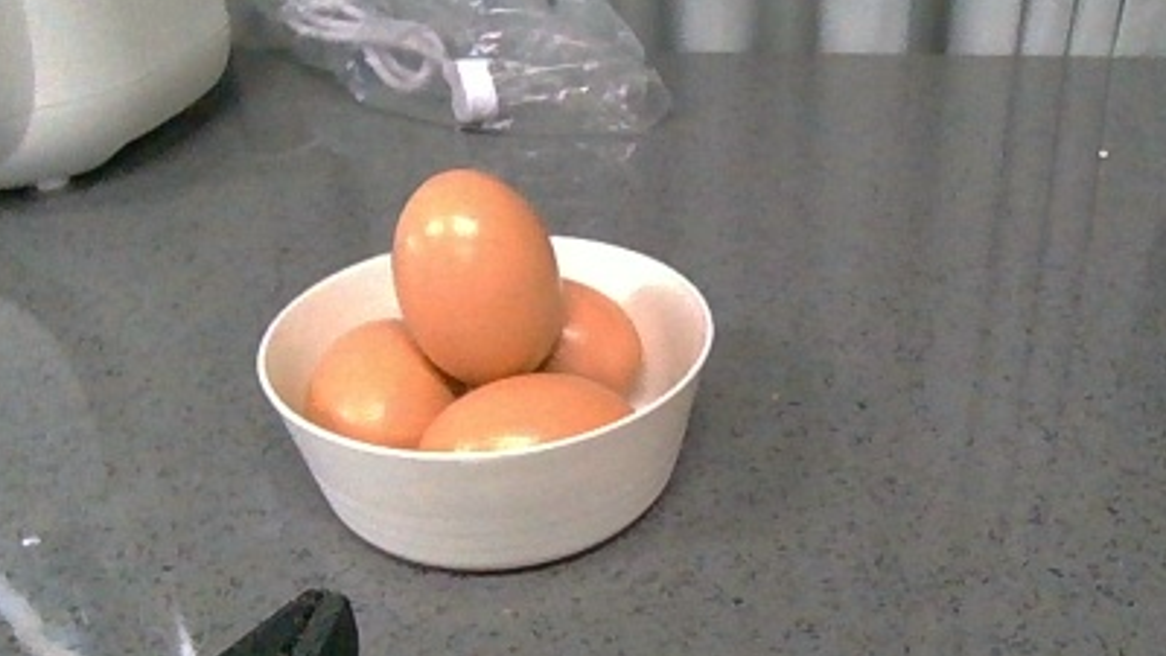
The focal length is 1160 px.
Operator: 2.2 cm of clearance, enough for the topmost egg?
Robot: no
